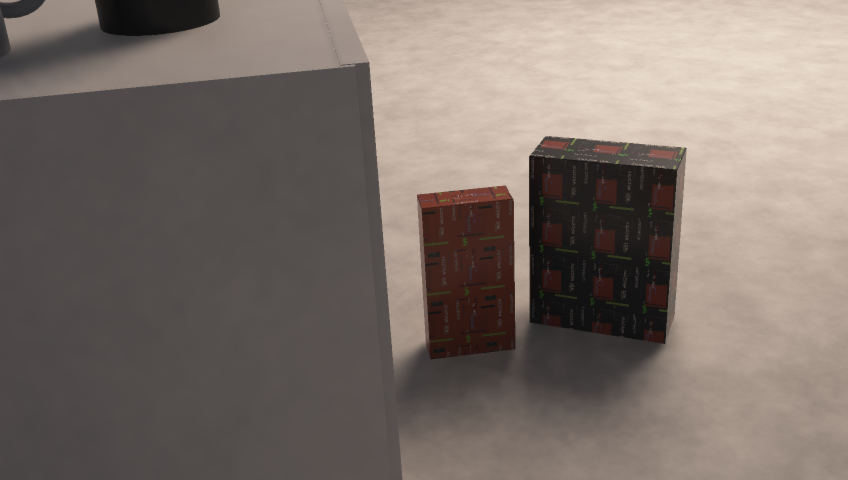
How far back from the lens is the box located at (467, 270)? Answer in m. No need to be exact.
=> ~1.03 m
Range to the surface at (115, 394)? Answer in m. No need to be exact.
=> ~0.60 m
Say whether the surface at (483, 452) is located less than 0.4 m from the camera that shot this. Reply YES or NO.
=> NO
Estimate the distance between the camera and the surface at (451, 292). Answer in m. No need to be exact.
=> ~1.03 m
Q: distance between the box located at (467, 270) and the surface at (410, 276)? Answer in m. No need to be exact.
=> ~0.23 m
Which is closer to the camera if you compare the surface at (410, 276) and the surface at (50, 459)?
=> the surface at (50, 459)
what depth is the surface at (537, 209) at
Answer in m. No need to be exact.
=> ~1.06 m
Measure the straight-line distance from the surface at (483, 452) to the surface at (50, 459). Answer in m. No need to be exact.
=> ~0.43 m
